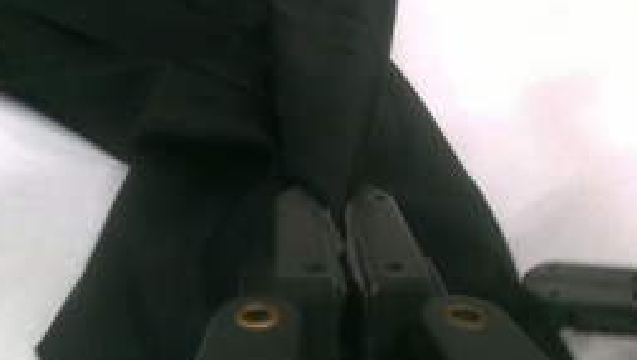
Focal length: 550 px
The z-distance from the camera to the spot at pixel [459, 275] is 8.2 inches.
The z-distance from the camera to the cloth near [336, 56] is 7.5 inches.
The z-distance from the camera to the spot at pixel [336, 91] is 7.1 inches.
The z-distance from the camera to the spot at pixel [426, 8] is 11.9 inches.
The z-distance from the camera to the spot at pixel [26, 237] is 6.3 inches.
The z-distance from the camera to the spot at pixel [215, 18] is 8.5 inches.
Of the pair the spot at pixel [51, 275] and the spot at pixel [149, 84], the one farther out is the spot at pixel [149, 84].
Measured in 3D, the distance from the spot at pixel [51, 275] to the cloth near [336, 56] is 4.6 inches.
